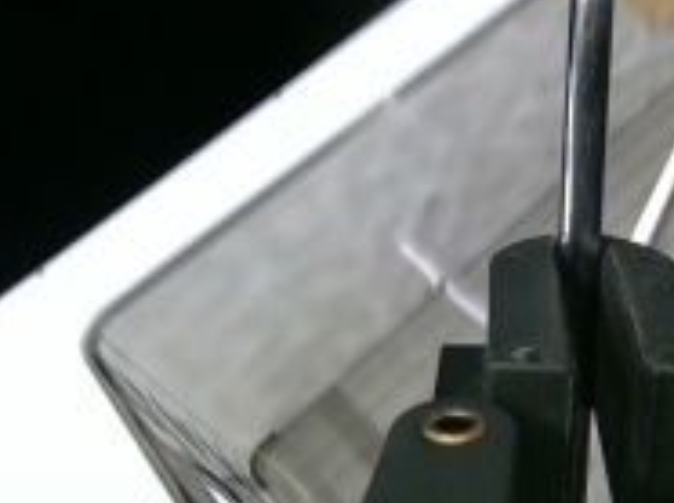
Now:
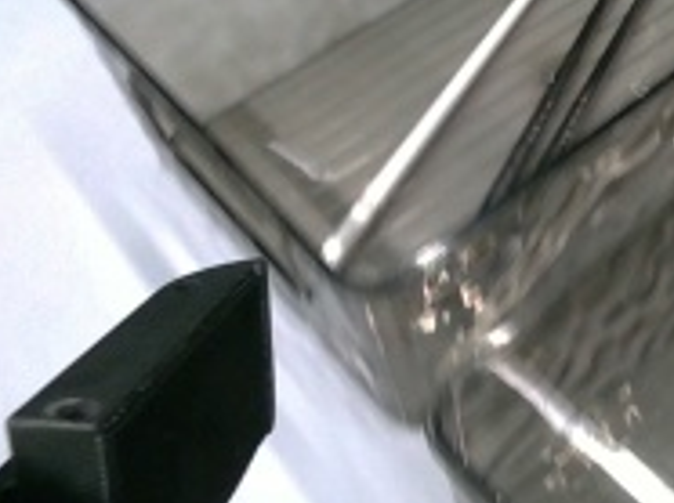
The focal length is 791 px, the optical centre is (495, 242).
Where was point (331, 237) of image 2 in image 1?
out of view
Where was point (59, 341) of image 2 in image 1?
out of view
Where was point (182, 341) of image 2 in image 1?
on the gripper
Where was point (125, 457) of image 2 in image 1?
on the gripper
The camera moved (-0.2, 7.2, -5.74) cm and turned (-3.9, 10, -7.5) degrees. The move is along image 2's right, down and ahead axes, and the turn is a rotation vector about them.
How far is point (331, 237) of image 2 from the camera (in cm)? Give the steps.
Match in image 1: out of view, so can't triangulate
Depth by eye: about 25.7 cm
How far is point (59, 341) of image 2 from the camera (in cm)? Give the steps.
Match in image 1: out of view, so can't triangulate
Depth by eye: about 24.1 cm
